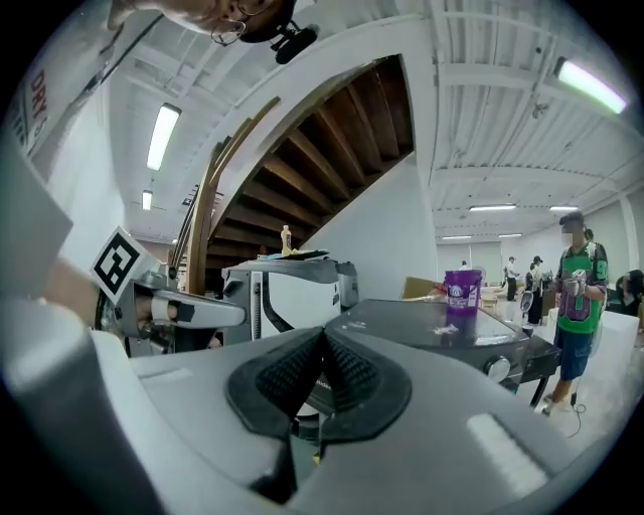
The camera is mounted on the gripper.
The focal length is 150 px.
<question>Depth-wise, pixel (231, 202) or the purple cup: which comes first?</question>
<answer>The purple cup is the nearer one.</answer>
